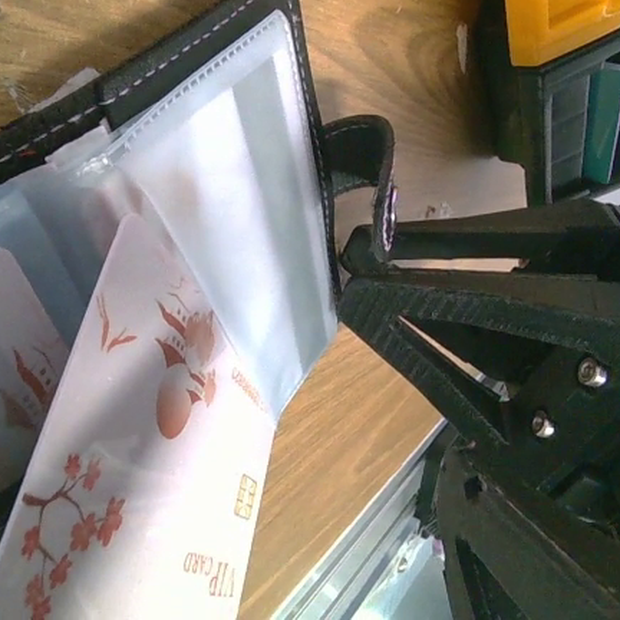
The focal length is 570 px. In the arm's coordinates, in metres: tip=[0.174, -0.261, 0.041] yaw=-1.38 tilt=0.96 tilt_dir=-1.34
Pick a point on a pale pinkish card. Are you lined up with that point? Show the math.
Pale pinkish card: pixel (134, 518)
Spot straight below the gripper: (202, 452)
Offset right in the picture ≈ -0.022 m
Offset up in the picture ≈ 0.004 m
Picture right, in the arm's axes = (cos(yaw), sin(yaw)) = (cos(-1.38), sin(-1.38)) = (0.190, -0.982)
Picture up, in the arm's axes = (-sin(yaw), cos(yaw)) = (0.982, 0.190)
Move = offset right × picture right + offset up × picture up = -0.022 × (0.190, -0.982) + 0.004 × (0.982, 0.190) = (0.000, 0.022) m
New position = tip + move = (0.174, -0.261) + (0.000, 0.022) = (0.174, -0.239) m
Distance to move = √(0.000² + 0.022²) = 0.022 m
Lined up (within 0.02 m)? 0.022 ≥ 0.02, so no
